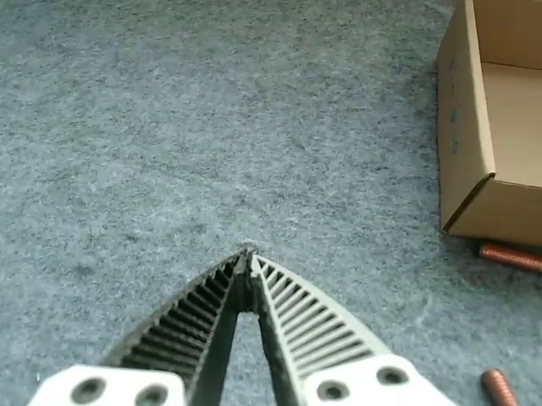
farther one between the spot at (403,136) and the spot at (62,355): spot at (403,136)
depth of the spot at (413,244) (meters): 0.201
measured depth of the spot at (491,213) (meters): 0.177
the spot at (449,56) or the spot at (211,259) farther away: spot at (449,56)
